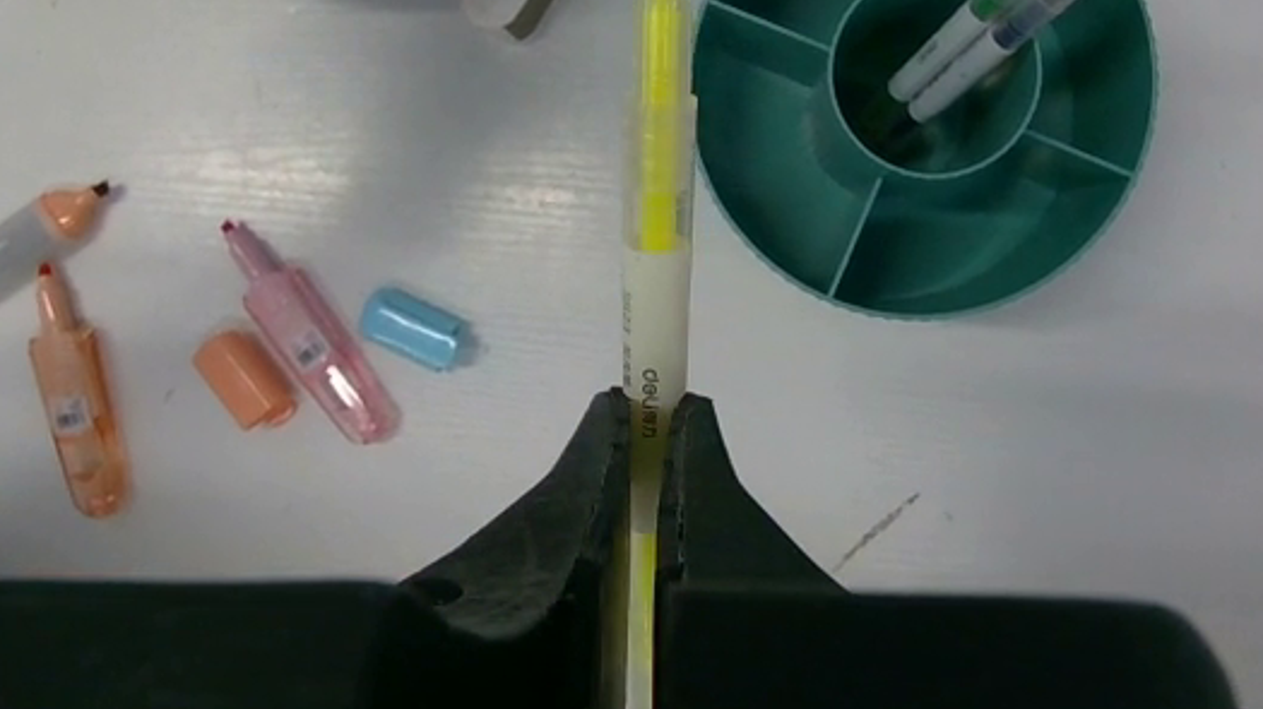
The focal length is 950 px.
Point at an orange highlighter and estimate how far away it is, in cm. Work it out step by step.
Pixel: (63, 352)
Endpoints: (43, 265), (105, 514)
Apparent size = √((105 − 43)² + (514 − 265)²) = 257 px
Real size ≈ 11.3 cm
Distance = focal length × real size / apparent size = 950 × 11.3 / 257 = 41.8 cm
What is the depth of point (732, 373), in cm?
40.1
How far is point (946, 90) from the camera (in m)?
0.292
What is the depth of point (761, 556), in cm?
8.3
